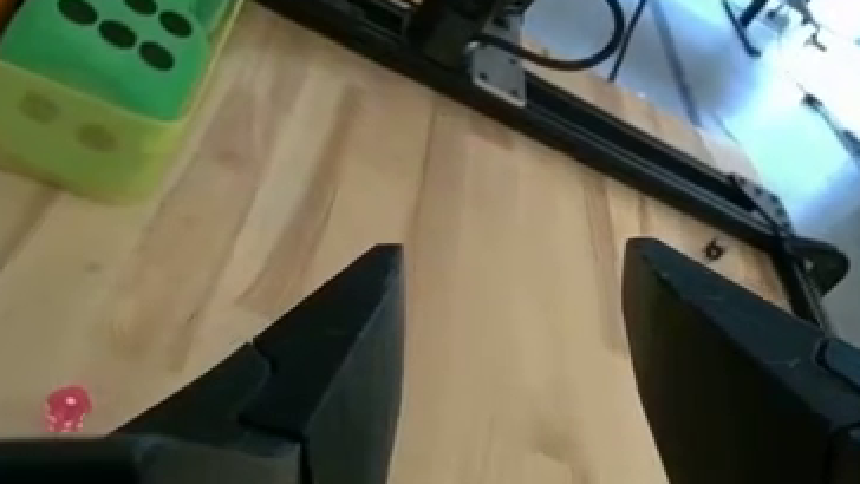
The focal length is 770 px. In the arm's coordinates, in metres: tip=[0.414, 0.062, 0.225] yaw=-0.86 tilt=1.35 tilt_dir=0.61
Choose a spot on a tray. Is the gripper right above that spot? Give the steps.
Tray: at (62, 121)
Spot straight below the gripper: below the image
Offset right in the image ≈ -0.124 m
Offset up in the image ≈ 0.211 m
Image right, in the arm's axes = (cos(yaw), sin(yaw)) = (cos(-0.86), sin(-0.86)) = (0.652, -0.758)
Image up, in the arm's axes = (-sin(yaw), cos(yaw)) = (0.758, 0.652)
Move = offset right × image right + offset up × image up = -0.124 × (0.652, -0.758) + 0.211 × (0.758, 0.652) = (0.079, 0.232) m
New position = tip + move = (0.414, 0.062) + (0.079, 0.232) = (0.493, 0.294) m
Length of the move = √(0.079² + 0.232²) = 0.245 m
Lined up (within 0.02 m)? 0.245 ≥ 0.02, so no
